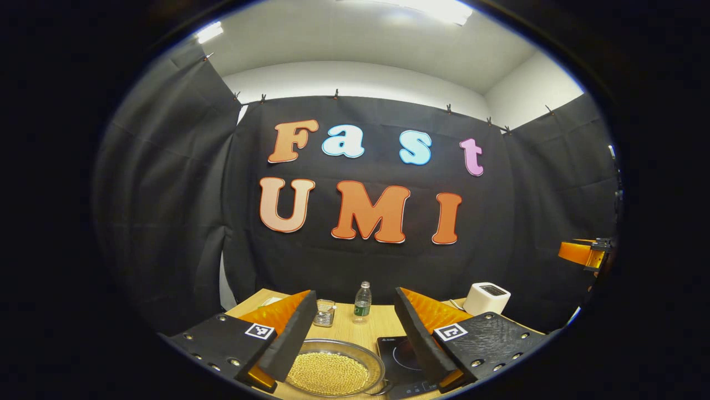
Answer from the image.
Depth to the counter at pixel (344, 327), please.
52.9 centimetres
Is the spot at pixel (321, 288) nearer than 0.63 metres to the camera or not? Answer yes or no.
no
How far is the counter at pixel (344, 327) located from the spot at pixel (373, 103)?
124.4 centimetres
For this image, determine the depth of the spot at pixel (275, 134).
83.2 centimetres
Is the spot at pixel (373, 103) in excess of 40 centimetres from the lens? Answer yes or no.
yes
